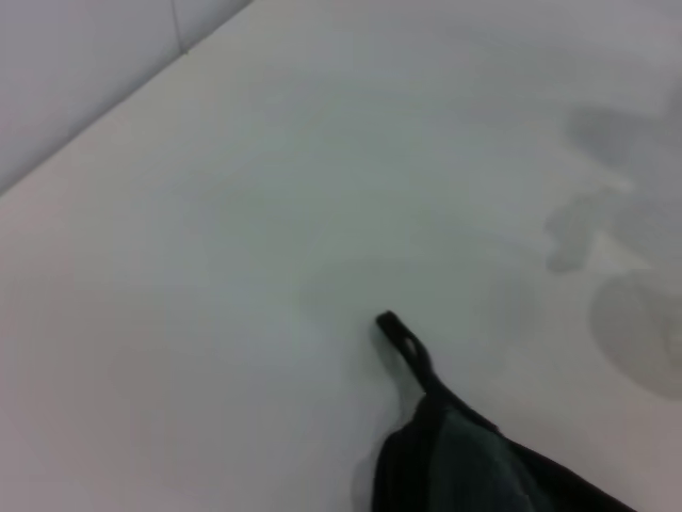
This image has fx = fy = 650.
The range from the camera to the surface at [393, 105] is 378 mm.
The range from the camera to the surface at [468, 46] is 424 mm.
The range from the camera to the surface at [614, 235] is 312 mm.
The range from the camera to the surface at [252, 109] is 369 mm.
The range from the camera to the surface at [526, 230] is 311 mm.
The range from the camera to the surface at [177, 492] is 220 mm.
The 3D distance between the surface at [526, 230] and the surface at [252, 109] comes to 166 mm.
